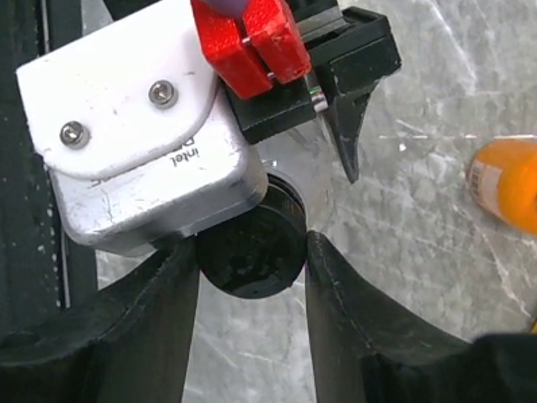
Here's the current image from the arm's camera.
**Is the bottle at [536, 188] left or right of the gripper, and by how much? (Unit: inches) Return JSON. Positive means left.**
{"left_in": -7.1}

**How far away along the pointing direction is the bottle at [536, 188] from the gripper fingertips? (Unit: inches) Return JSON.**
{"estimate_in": 5.5}

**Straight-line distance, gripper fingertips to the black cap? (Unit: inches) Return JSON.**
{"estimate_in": 0.3}

